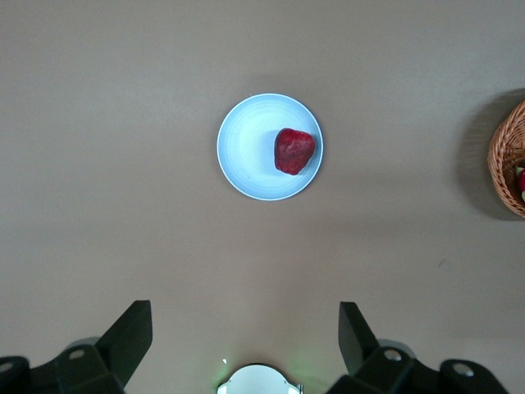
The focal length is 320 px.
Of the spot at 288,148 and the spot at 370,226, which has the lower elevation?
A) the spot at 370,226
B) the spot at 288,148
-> A) the spot at 370,226
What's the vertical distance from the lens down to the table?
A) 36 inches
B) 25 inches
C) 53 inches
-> B) 25 inches
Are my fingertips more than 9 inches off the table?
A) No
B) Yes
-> B) Yes
